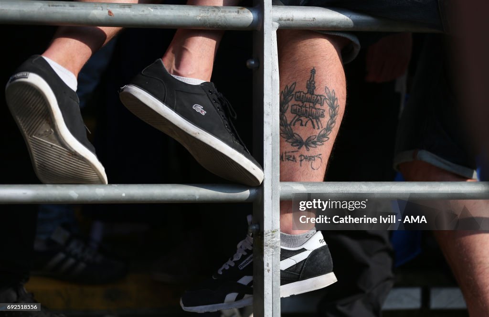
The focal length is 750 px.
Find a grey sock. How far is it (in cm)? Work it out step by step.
Position in the image: (295, 238)
Endpoints: (280, 242), (315, 232)
Size in the image = √((315 - 280)² + (242 - 232)²) = 36 px
Actual size ≈ 6.4 cm
Distance from the camera = focal length × actual size / size in the image = 750 × 6.4 / 36 = 133.3 cm
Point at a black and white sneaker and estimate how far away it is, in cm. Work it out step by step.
Position in the image: (240, 277)
Endpoints: (180, 300), (329, 258)
Size in the image = √((329 - 180)² + (300 - 258)²) = 155 px
Actual size ≈ 27.8 cm
Distance from the camera = focal length × actual size / size in the image = 750 × 27.8 / 155 = 134.5 cm
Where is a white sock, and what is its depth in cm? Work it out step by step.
Position in the image: (63, 74)
Endpoints: (42, 56), (77, 86)
Size in the image = √((77 - 42)² + (86 - 56)²) = 46 px
Actual size ≈ 7.4 cm
Distance from the camera = focal length × actual size / size in the image = 750 × 7.4 / 46 = 120.7 cm
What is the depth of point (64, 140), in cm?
117.2
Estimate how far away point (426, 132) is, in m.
1.505
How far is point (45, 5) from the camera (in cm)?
116.1
